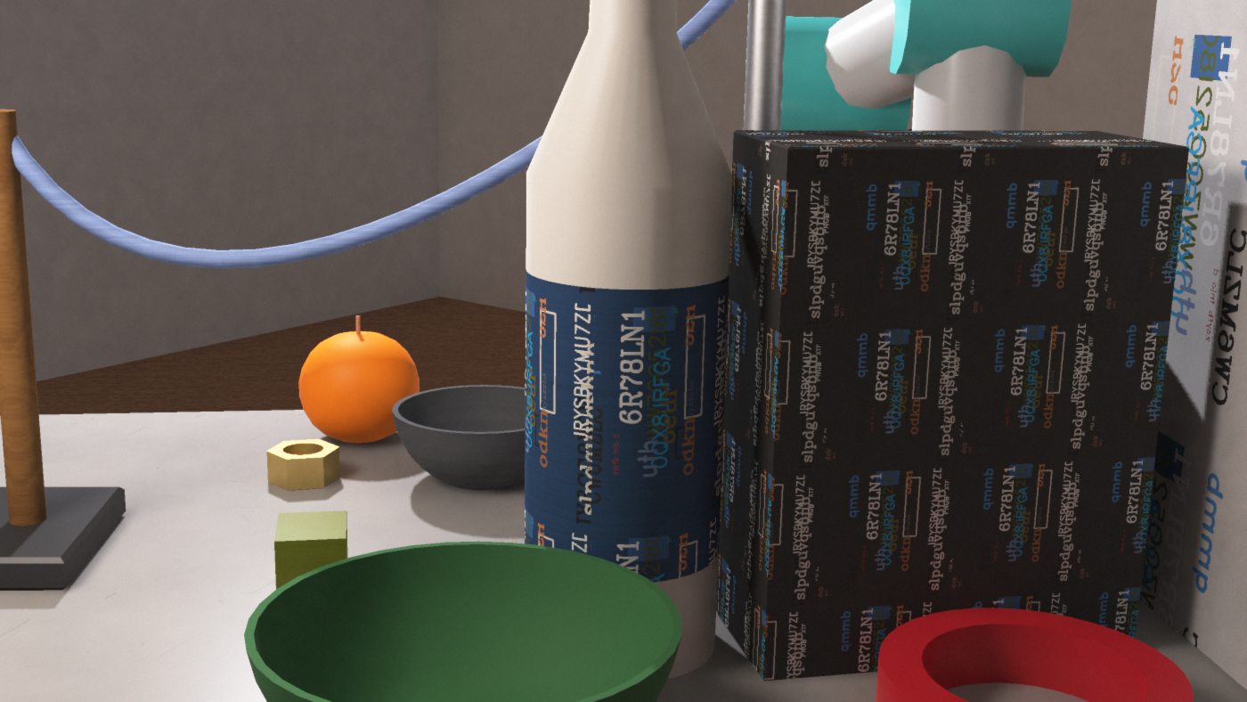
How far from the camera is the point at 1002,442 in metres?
0.549

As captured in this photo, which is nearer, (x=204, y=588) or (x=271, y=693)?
(x=271, y=693)

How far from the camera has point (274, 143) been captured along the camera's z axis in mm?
4493

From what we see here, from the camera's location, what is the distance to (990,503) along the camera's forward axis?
554 mm

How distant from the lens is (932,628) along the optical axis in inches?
21.38

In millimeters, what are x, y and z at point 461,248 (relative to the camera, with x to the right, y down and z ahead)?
(-563, -358, 5091)

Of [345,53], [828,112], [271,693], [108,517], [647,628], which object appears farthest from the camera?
[345,53]

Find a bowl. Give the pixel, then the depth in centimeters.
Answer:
[463, 449], 72.7 centimeters

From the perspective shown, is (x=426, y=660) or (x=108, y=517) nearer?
(x=426, y=660)

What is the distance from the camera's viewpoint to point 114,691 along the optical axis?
0.532 m

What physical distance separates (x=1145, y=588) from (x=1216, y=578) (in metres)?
0.059

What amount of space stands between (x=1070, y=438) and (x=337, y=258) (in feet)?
14.351

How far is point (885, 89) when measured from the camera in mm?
877

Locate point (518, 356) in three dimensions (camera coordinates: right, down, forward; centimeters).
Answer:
(-31.1, 1.7, 434.9)

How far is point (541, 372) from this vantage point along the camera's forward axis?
21.05 inches

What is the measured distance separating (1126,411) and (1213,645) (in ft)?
0.335

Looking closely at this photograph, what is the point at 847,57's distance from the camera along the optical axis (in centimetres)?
87.8
